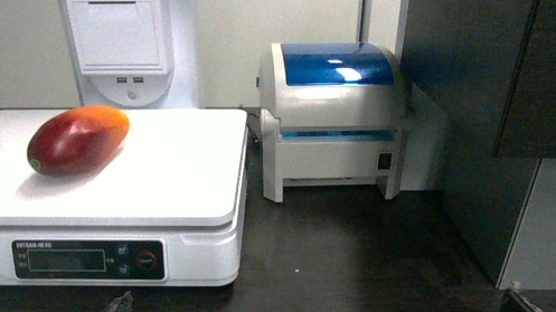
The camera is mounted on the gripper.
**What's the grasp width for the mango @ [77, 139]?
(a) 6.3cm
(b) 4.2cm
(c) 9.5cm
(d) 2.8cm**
(a)

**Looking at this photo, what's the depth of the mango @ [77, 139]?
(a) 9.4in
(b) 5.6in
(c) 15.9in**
(c)

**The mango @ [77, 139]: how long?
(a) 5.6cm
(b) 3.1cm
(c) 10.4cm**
(c)

